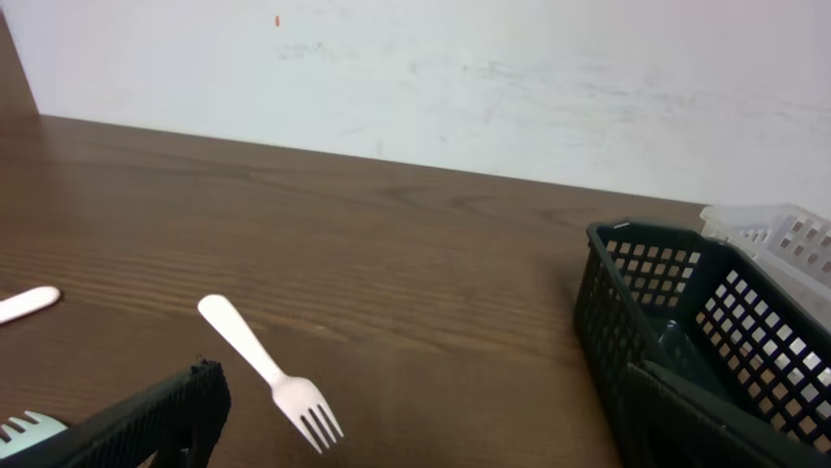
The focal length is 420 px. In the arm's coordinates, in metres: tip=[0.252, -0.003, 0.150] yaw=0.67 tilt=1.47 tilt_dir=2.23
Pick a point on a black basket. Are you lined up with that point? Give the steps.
Black basket: at (682, 307)
Going straight down, the gripper lands: below the image
Gap right in the image ≈ 0.253 m
Gap up in the image ≈ 0.217 m
Image right, in the arm's axes = (cos(yaw), sin(yaw)) = (cos(0.67), sin(0.67)) = (0.784, 0.621)
Image up, in the arm's axes = (-sin(yaw), cos(yaw)) = (-0.621, 0.784)
Move = gap right * image right + gap up * image up = 0.253 * (0.784, 0.621) + 0.217 * (-0.621, 0.784) = (0.064, 0.327) m
Target = tip + move = (0.252, -0.003) + (0.064, 0.327) = (0.316, 0.324) m
Distance to move = sqrt(0.064^2 + 0.327^2) = 0.333 m
Lined up (within 0.02 m)? 0.333 >= 0.02, so no
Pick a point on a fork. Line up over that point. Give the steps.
Fork: at (295, 394)
Going straight down, the gripper lands: below the image
Gap right in the image ≈ -0.057 m
Gap up in the image ≈ 0.112 m
Image right, in the arm's axes = (cos(yaw), sin(yaw)) = (cos(0.67), sin(0.67)) = (0.784, 0.621)
Image up, in the arm's axes = (-sin(yaw), cos(yaw)) = (-0.621, 0.784)
Move = gap right * image right + gap up * image up = -0.057 * (0.784, 0.621) + 0.112 * (-0.621, 0.784) = (-0.114, 0.052) m
Target = tip + move = (0.252, -0.003) + (-0.114, 0.052) = (0.138, 0.049) m
Distance to move = sqrt((-0.114)^2 + 0.052^2) = 0.125 m
Lined up already (within 0.02 m)? 0.125 >= 0.02, so no
